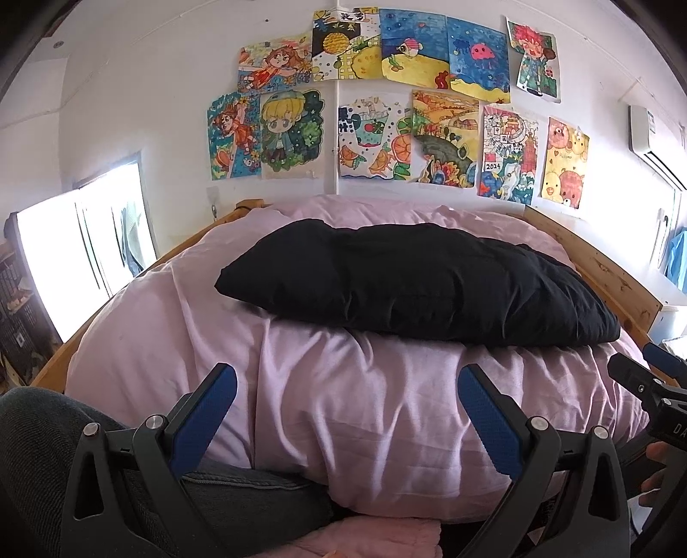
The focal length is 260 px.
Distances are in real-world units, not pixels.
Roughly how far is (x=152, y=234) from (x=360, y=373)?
49.45 inches

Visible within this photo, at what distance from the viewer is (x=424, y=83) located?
64.2 cm

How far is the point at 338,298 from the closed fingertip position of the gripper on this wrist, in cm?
10.3

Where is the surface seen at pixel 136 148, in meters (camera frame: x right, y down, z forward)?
(-0.919, -0.629, 0.777)

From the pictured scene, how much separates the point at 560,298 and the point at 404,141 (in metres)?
0.742

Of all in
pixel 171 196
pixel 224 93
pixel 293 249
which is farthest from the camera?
pixel 171 196

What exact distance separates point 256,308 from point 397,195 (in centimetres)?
74.4

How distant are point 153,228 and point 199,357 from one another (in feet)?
3.782

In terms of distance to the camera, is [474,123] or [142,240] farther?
[142,240]

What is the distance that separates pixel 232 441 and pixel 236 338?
9.5 cm

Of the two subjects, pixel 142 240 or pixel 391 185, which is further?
pixel 142 240

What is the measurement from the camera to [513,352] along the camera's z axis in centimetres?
26.8

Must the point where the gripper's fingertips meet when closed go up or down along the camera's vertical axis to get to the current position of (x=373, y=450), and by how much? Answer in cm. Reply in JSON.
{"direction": "down", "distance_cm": 9.1}

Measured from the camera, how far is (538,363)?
0.248 meters

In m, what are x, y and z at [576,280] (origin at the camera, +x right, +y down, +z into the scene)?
(0.292, -0.016, 0.248)

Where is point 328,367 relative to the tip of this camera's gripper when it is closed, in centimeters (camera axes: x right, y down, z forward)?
(-1.5, 3.1, 9.9)

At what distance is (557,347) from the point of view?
26.0 centimetres

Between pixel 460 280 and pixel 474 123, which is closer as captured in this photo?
pixel 460 280

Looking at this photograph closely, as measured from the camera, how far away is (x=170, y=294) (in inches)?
10.83

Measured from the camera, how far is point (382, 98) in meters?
0.695

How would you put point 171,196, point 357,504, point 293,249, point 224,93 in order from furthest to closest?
1. point 171,196
2. point 224,93
3. point 293,249
4. point 357,504

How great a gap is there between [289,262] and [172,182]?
39.40 inches

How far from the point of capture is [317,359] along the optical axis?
9.21 inches

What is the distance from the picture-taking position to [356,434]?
0.193 meters

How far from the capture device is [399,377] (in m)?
0.225

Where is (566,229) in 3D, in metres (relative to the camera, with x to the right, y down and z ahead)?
(0.630, -0.180, 0.562)

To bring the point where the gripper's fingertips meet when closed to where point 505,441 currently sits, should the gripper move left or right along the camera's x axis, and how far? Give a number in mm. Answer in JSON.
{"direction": "right", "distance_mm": 52}
